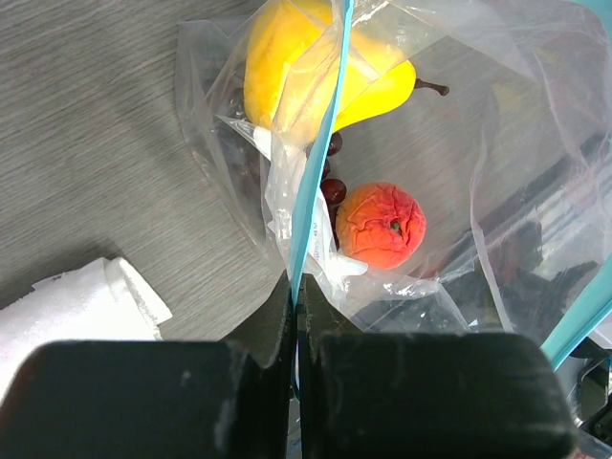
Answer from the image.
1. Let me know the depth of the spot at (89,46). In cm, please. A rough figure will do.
About 22 centimeters.
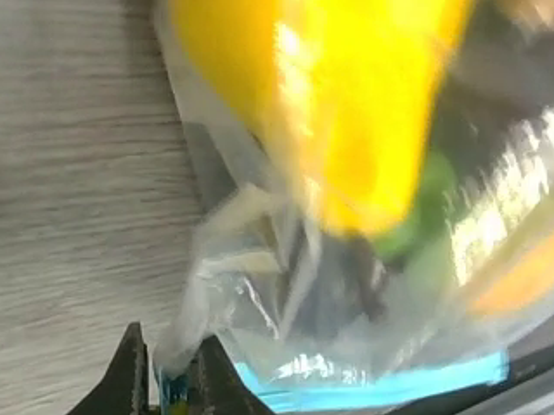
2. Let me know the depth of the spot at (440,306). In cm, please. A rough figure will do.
About 21 centimeters.
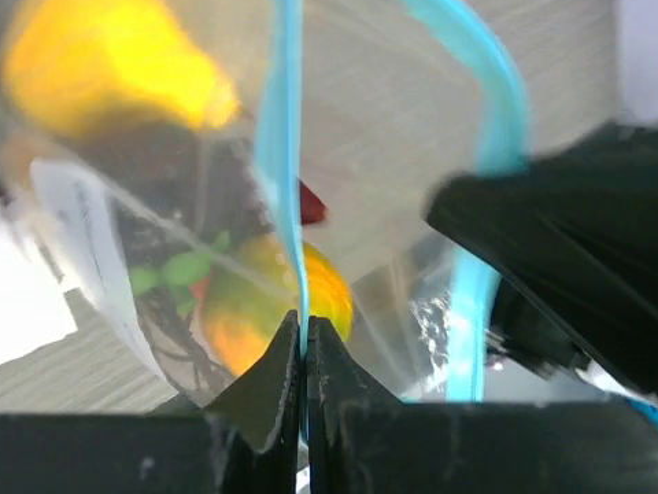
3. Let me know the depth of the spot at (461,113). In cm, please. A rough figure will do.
About 48 centimeters.
